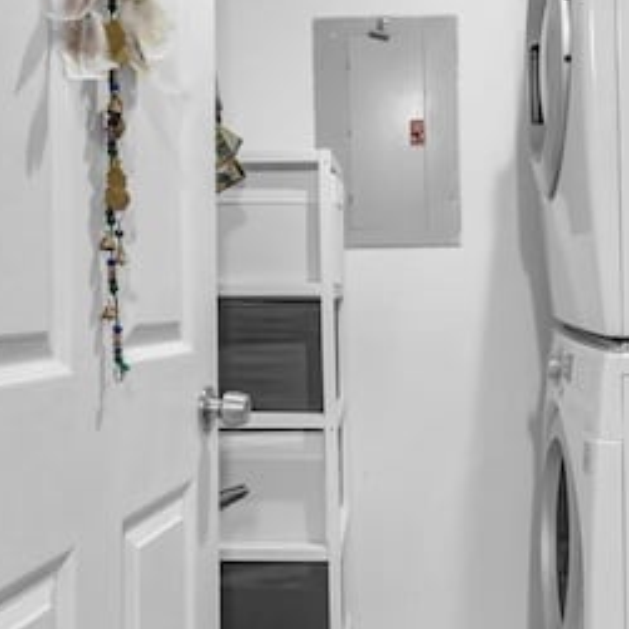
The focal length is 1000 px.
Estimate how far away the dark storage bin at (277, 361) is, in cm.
223.6
